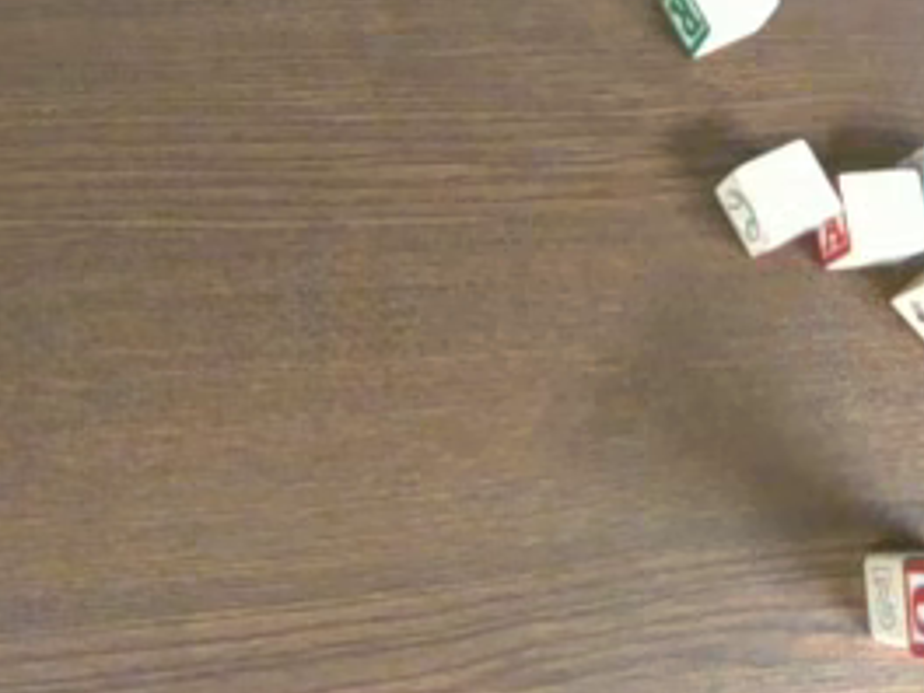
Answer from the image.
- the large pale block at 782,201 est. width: 3.7 centimeters.
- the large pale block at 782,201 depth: 41.7 centimeters.
